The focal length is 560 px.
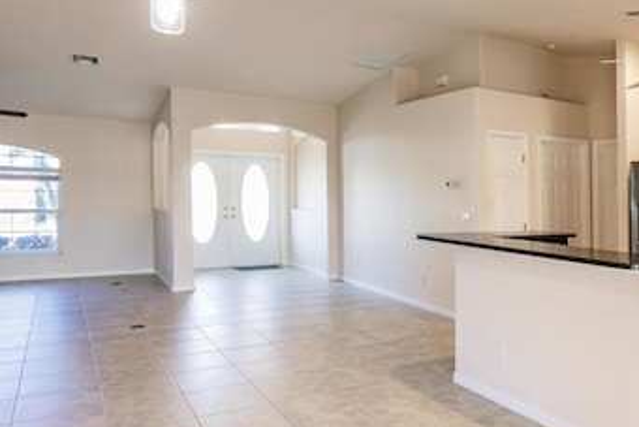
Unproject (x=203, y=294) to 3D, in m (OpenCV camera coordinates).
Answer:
(-1.58, 1.16, 8.41)

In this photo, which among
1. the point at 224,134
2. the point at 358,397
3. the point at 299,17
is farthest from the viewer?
the point at 224,134

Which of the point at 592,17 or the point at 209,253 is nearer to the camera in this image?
the point at 592,17

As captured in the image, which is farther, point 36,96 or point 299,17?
point 36,96

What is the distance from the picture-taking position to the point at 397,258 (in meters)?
7.38

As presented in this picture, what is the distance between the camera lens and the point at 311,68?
25.0 ft

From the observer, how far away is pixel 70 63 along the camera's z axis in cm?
754

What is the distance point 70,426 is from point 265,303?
385cm

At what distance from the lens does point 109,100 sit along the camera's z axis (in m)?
9.20

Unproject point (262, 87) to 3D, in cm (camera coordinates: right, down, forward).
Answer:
(-77, -182, 837)

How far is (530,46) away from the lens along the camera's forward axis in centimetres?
619

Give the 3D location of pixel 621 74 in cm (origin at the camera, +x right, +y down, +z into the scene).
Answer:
(302, -140, 515)

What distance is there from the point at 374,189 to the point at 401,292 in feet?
5.16

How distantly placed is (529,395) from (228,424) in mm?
1892

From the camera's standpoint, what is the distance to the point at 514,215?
6.12m

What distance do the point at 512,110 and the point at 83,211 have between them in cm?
755

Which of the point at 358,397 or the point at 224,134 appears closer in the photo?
the point at 358,397

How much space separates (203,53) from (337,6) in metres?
2.06

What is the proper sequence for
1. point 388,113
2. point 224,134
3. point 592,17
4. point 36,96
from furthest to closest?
point 224,134
point 36,96
point 388,113
point 592,17

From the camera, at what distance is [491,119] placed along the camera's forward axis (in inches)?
233

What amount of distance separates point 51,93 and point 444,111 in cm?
583

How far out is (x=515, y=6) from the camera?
4.67m

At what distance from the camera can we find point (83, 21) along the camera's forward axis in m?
6.34
